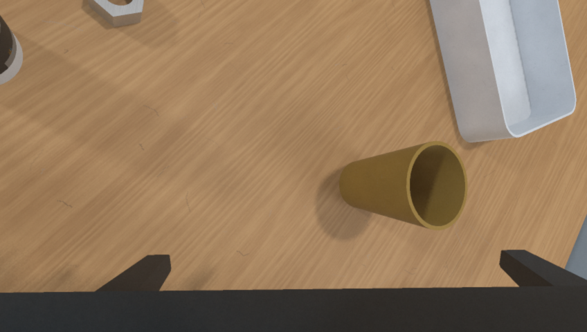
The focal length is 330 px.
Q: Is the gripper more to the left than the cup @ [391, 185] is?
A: yes
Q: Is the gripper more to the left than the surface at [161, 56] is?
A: no
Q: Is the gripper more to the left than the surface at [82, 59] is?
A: no
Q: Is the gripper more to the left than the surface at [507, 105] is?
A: yes
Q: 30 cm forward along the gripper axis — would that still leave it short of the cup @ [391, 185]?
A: no
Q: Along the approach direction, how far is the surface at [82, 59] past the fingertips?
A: 5.4 in.
